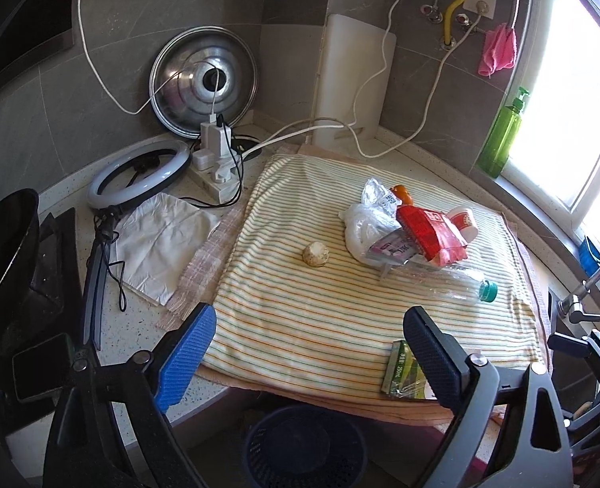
**Question:** quick q: pixel x=395, y=393 under 0.29 metres from the cam?
**Answer:** Yep.

**Question:** What distance separates the white plastic bag located at x=366, y=231 from the camera?
**Answer:** 0.349 metres.

**Question:** So how far is pixel x=503, y=194 from the small crumpled ball located at x=315, y=255?
**Answer:** 0.571 metres.

**Question:** Is the carton located at x=402, y=371 nearer to the point the photo was taken from than the striped cloth located at x=306, y=323?
**Answer:** Yep.

**Question:** What is the depth value of pixel x=503, y=194?
**Answer:** 0.485 metres.

**Question:** Which one is more distant from the lens: pixel x=214, y=79 or pixel x=393, y=227?
**Answer:** Pixel x=214, y=79.

**Question:** Can you tell how far the small crumpled ball located at x=315, y=255 is from the camera?
**Answer:** 0.331 metres.

**Question:** I want to know how far pixel x=369, y=33 is from the camera.
**Answer:** 0.414 metres.

